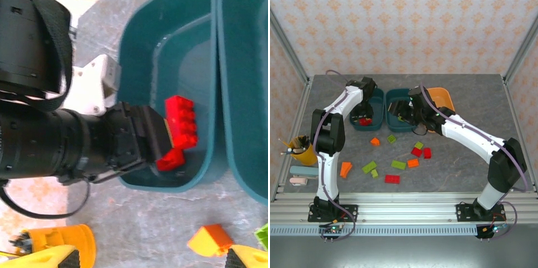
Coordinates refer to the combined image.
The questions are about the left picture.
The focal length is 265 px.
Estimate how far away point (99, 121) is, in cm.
23.3
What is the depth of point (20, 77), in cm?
16.4
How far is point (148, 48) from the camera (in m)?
0.398
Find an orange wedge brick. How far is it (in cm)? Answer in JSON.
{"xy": [209, 240], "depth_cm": 28.3}
